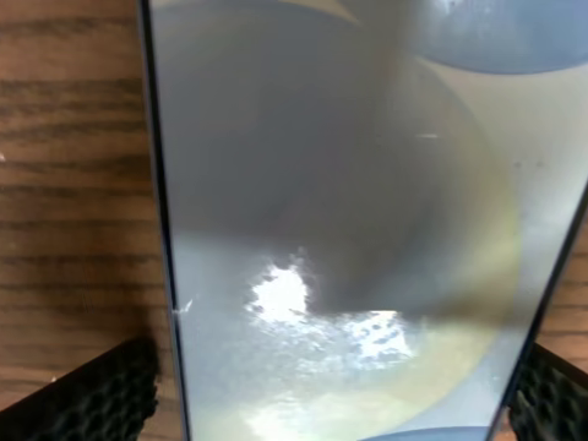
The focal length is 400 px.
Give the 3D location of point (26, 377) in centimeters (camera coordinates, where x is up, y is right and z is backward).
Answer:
(-4.0, -6.7, -10.3)

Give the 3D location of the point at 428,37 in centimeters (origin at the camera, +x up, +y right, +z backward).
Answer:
(2.8, 2.0, -5.9)

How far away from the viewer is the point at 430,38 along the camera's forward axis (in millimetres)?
59

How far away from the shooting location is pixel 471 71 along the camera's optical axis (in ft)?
0.200

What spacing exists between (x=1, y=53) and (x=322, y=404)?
0.310ft

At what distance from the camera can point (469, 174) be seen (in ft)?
0.224

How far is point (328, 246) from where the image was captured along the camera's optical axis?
7.6cm

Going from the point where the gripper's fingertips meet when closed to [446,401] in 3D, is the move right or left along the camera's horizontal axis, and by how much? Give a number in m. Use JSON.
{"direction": "right", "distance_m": 0.031}

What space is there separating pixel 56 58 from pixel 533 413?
11.4cm

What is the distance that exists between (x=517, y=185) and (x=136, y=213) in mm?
72

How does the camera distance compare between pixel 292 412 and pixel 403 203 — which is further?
pixel 292 412

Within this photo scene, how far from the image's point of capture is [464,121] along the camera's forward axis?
0.064 metres

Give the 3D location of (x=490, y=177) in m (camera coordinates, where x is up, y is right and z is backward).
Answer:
(0.008, 0.035, -0.068)

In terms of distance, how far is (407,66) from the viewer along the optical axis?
61 millimetres

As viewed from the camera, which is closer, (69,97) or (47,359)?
(69,97)

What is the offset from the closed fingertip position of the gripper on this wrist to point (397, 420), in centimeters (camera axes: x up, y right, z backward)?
(-1.6, 2.1, -0.2)

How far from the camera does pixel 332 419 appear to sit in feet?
0.320

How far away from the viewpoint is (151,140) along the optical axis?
7.3 centimetres

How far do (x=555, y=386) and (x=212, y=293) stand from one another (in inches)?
2.73

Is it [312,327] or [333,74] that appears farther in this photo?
[312,327]

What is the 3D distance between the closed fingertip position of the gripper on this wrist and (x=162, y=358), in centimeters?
3.7

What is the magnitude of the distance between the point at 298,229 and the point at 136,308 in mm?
44

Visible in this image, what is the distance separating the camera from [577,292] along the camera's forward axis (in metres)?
0.083
